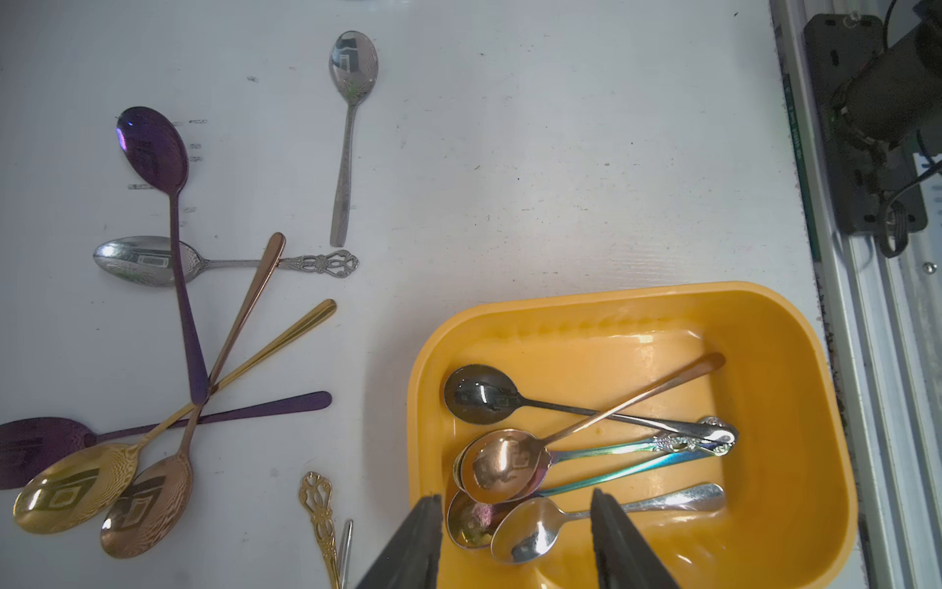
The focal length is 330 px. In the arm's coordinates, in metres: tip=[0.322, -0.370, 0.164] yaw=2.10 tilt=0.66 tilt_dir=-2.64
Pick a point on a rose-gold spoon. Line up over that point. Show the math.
Rose-gold spoon: at (504, 467)
Going straight down, the gripper lands at: (491, 434)
Error right in the picture ≈ 0.009 m
Error up in the picture ≈ -0.018 m
Picture right, in the arm's axes = (cos(yaw), sin(yaw)) = (cos(2.10), sin(2.10)) = (-0.505, 0.863)
Picture up, in the arm's axes = (-sin(yaw), cos(yaw)) = (-0.863, -0.505)
Move = error right × picture right + error up × picture up = 0.009 × (-0.505, 0.863) + (-0.018) × (-0.863, -0.505) = (0.011, 0.017) m
Goal = tip + move = (0.322, -0.370) + (0.011, 0.017) = (0.333, -0.353) m
Distance to move = √(0.011² + 0.017²) = 0.02025 m
Lined up to begin with (within 0.02 m)? 0.02025 ≥ 0.02, so no
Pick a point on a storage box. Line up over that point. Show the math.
Storage box: at (795, 357)
Going straight down, the gripper lands at: (491, 434)
Error right in the picture ≈ 0.193 m
Error up in the picture ≈ 0.046 m
Picture right, in the arm's axes = (cos(yaw), sin(yaw)) = (cos(2.10), sin(2.10)) = (-0.505, 0.863)
Picture up, in the arm's axes = (-sin(yaw), cos(yaw)) = (-0.863, -0.505)
Move = error right × picture right + error up × picture up = 0.193 × (-0.505, 0.863) + 0.046 × (-0.863, -0.505) = (-0.137, 0.143) m
Goal = tip + move = (0.322, -0.370) + (-0.137, 0.143) = (0.185, -0.227) m
Distance to move = √((-0.137)² + 0.143²) = 0.198 m
Lined up to begin with (within 0.02 m)? 0.198 ≥ 0.02, so no
